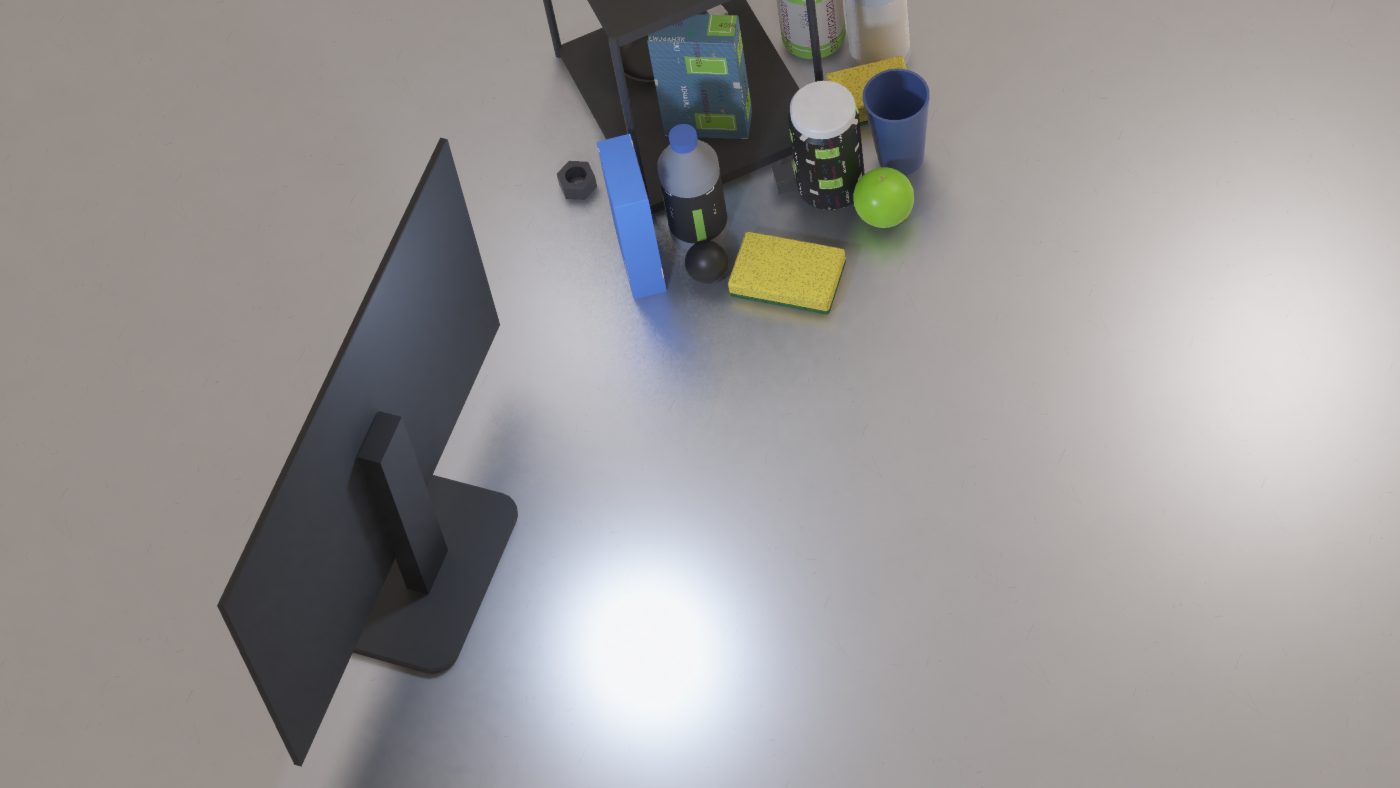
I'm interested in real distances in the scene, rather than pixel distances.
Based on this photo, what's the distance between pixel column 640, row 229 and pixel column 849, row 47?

About 0.40 m.

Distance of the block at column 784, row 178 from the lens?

About 3.57 m.

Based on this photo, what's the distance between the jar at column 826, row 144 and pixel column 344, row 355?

About 0.67 m.

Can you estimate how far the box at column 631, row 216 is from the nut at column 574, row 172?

About 0.24 m.

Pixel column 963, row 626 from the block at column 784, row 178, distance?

About 0.59 m.

